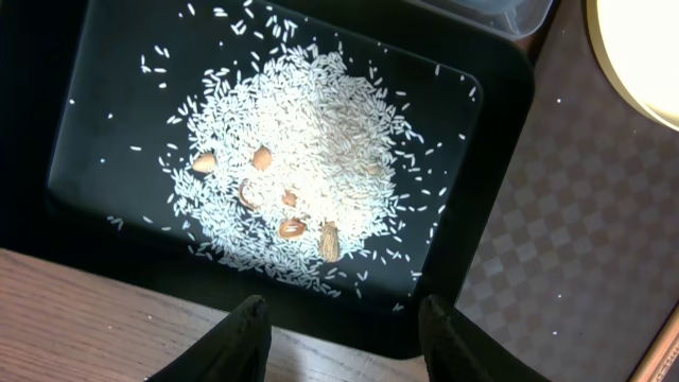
Input: In 3D, how far are the fingertips from the black tray @ column 96, row 64? Tell me briefly.
Output: Around 0.218 m to the black tray @ column 96, row 64.
